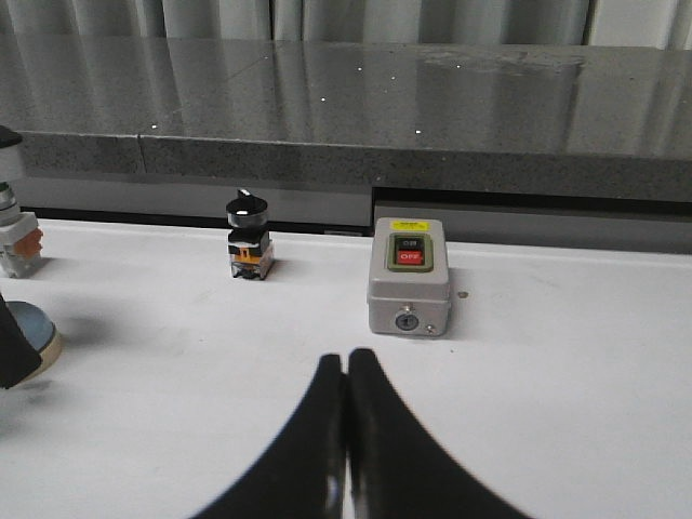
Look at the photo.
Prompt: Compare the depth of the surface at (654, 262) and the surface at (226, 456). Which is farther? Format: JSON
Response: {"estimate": "surface at (654, 262)"}

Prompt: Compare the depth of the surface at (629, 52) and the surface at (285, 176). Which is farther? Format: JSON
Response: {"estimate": "surface at (629, 52)"}

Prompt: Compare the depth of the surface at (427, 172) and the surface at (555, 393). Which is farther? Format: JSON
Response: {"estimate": "surface at (427, 172)"}

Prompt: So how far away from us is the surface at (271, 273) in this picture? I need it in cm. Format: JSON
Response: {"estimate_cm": 46.1}

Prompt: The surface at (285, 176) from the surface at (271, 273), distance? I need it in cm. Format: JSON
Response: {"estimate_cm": 9.3}

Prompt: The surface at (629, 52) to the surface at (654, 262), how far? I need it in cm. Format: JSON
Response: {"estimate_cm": 56.4}

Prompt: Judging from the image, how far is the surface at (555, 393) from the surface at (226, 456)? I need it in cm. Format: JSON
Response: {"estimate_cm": 20.2}

